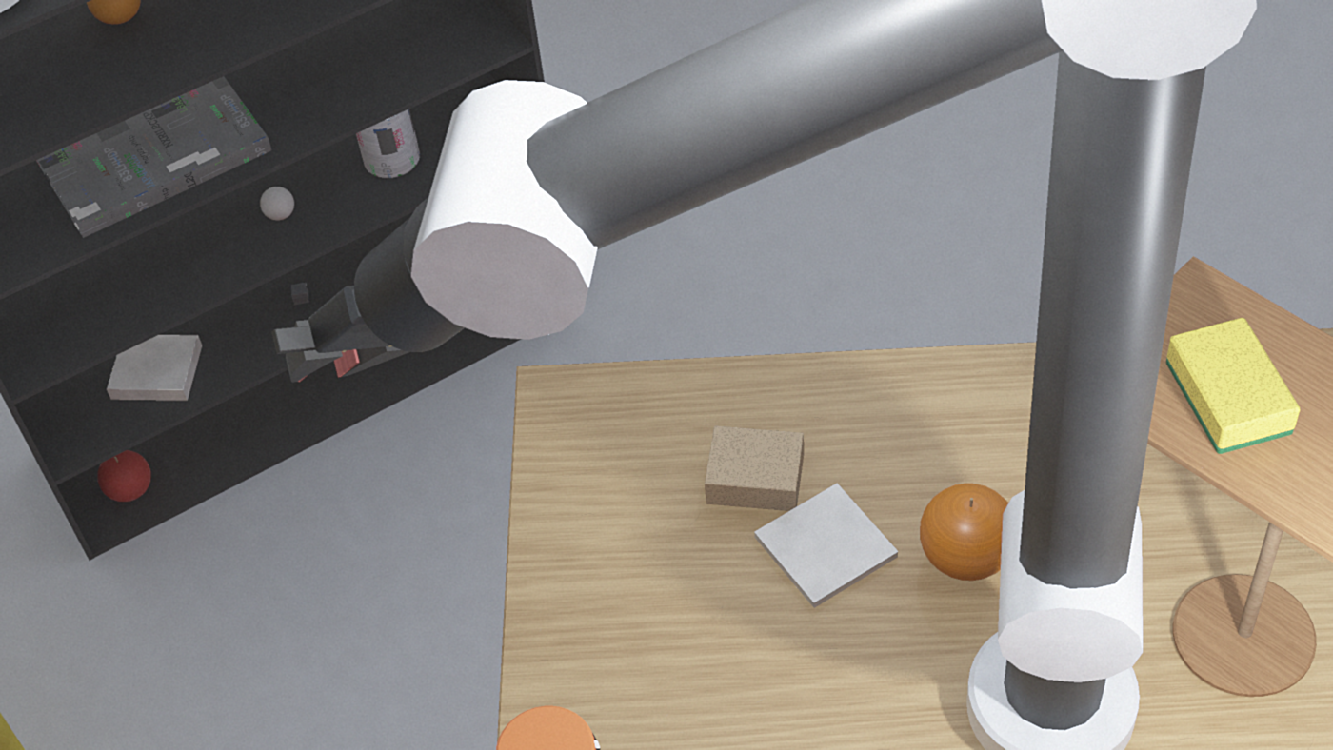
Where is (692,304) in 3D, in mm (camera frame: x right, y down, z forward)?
(38, -103, 2932)

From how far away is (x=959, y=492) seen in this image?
1649 mm

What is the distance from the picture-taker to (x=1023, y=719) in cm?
155.8

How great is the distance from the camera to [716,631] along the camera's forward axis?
166.6cm

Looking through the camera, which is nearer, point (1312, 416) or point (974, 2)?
point (974, 2)

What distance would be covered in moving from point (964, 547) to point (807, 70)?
0.684 meters

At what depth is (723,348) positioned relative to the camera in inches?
113.23

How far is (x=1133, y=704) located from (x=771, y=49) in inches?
28.85

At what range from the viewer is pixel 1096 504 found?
131.5 centimetres

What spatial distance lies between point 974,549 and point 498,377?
1.343 metres

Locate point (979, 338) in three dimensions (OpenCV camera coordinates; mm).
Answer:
(441, -52, 2856)

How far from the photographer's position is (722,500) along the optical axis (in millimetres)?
1737

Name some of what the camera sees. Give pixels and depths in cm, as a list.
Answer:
- tile (825, 544): 170.2 cm
- sponge (1232, 385): 139.6 cm

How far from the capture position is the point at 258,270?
8.397ft

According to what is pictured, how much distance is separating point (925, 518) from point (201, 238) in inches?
50.29

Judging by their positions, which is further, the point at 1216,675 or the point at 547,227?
the point at 1216,675

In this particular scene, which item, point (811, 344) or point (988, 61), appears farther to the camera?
point (811, 344)

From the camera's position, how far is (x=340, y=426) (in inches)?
111.23
